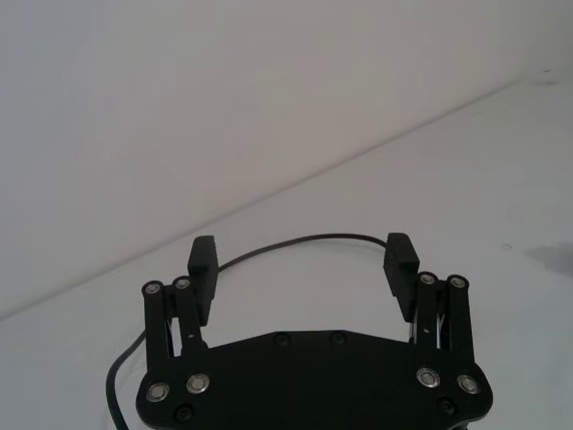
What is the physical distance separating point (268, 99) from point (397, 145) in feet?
0.656

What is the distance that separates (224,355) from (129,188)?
1.228 ft

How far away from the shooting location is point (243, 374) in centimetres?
10.3

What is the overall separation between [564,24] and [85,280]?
2.903 ft

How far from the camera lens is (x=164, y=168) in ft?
1.491

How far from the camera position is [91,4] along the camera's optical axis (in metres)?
0.363

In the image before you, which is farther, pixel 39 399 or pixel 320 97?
pixel 320 97

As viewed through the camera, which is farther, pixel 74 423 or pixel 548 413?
pixel 74 423

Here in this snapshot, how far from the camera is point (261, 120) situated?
499 mm

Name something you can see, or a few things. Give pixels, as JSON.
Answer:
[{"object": "cable", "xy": [309, 237]}]

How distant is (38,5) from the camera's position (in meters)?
0.342

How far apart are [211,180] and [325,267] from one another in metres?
0.191

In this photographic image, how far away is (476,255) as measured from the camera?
0.345m

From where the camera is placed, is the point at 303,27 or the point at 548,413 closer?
the point at 548,413

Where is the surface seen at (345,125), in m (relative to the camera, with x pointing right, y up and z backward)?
(0.085, 0.130, -0.572)

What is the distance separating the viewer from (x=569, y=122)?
52.8 cm

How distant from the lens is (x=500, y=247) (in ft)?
1.135

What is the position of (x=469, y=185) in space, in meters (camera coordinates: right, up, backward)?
(0.205, 0.033, -0.439)
